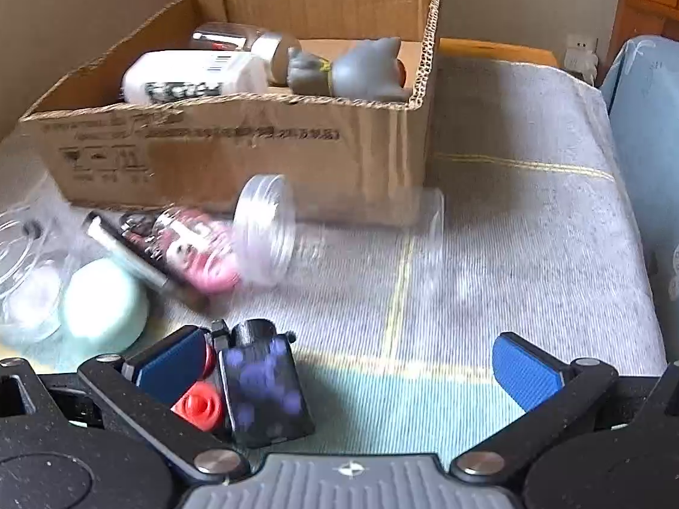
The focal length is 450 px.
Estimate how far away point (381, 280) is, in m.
0.22
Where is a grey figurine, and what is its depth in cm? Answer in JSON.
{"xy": [370, 73], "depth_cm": 25.8}
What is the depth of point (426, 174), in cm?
27.6
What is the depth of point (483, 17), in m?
1.01
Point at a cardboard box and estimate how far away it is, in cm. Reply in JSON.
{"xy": [351, 157], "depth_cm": 20.7}
